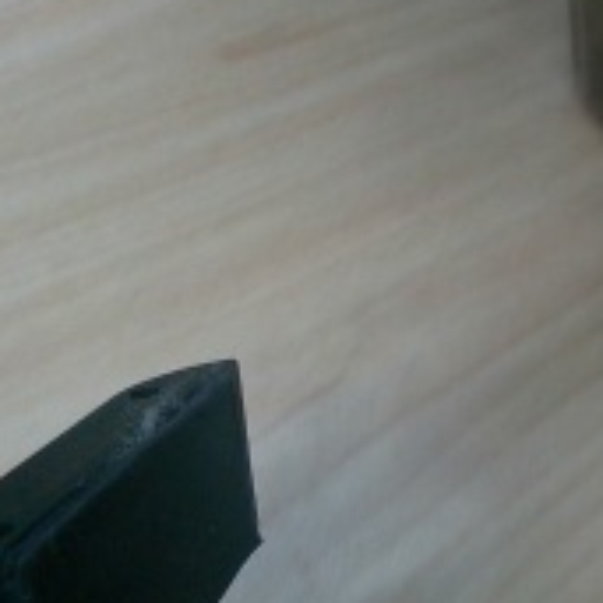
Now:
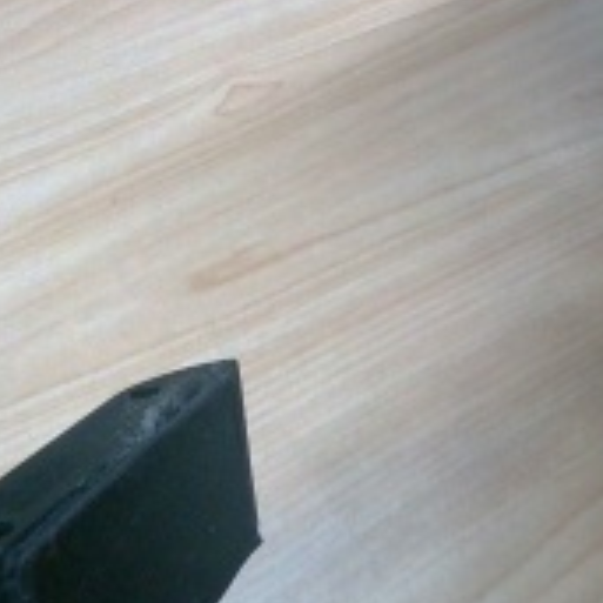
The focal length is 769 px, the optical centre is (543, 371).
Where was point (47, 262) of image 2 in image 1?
[74, 30]
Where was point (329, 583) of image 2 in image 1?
[354, 324]
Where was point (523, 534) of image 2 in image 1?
[553, 289]
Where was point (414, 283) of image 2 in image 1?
[448, 62]
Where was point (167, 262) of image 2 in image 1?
[196, 34]
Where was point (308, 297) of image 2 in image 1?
[339, 71]
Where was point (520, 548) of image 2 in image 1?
[549, 301]
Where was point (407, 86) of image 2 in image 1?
out of view
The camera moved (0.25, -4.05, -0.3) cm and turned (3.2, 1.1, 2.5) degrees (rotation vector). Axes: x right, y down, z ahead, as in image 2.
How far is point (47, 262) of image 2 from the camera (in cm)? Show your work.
In image 1: (74, 30)
Lens distortion: small
Corrected for the turn = (74, 30) rotated by (-3.2, -1.1, -2.5) degrees = (51, 97)
Parallax in y = 97 − 262 = -165 px
Pixels from centre = 97 − 371 = -274 px
Depth = (focal length × move down − pixels from centre × move ahead) ÷ parallax = (769 × (-4.05) − (-274) × (-0.3)) ÷ (-165) = (-3114.45 − 82.2) ÷ (-165) = -3196.65 ÷ (-165) = 19.4 cm
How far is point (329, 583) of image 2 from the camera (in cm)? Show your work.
In image 1: (354, 324)
Lens distortion: small
Corrected for the turn = (354, 324) rotated by (-3.2, -1.1, -2.5) degrees = (338, 376)
Parallax in y = 376 − 583 = -207 px
Pixels from centre = 376 − 371 = 5 px
Depth = (focal length × move down − pixels from centre × move ahead) ÷ parallax = (769 × (-4.05) − 5 × (-0.3)) ÷ (-207) = (-3114.45 − (-1.5)) ÷ (-207) = -3112.95 ÷ (-207) = 15.0 cm
